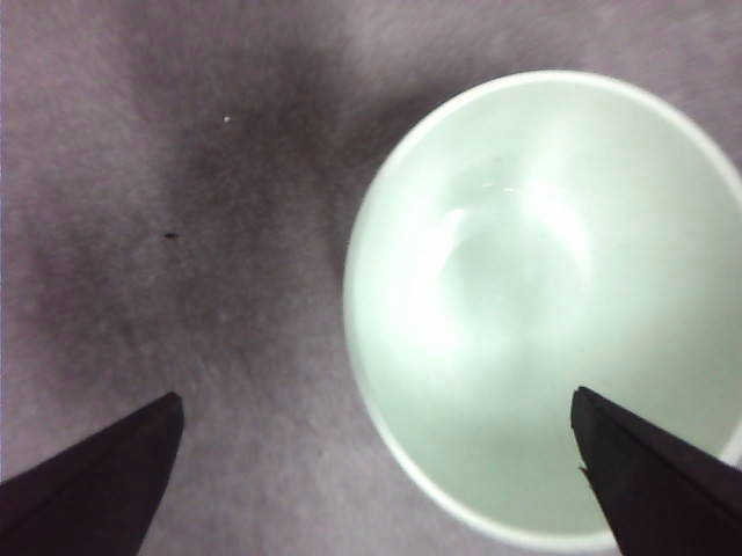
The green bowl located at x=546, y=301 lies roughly 4.4 in from the fingertips.
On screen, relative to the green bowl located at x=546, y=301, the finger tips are lower.
